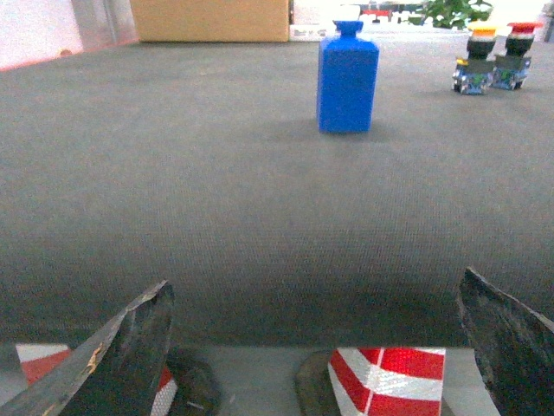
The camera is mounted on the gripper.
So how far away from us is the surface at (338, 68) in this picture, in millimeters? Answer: 286 mm
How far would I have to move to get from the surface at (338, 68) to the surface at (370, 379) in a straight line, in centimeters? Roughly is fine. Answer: 58 cm
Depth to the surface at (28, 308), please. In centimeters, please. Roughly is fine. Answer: 18 cm
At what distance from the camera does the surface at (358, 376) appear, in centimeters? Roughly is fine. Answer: 69 cm
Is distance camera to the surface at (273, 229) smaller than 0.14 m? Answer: nope
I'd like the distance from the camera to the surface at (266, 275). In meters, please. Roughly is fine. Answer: 0.18 m
